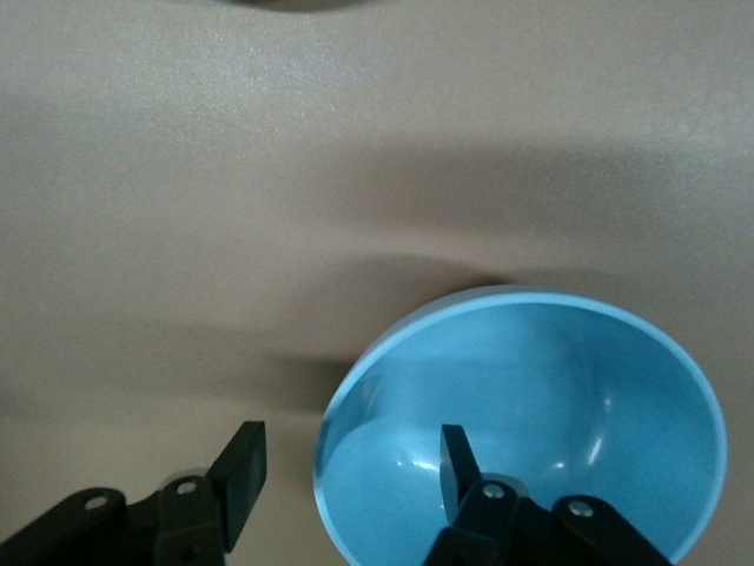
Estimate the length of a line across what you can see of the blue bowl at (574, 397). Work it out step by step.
Actual size ≈ 12.8 cm
Edge pixels: (322, 427), (723, 422)
Size in pixels = √((723 - 322)² + (427 - 422)²) = 401 px
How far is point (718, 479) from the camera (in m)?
0.147
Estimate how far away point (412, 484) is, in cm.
19.8
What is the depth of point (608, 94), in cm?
16.3
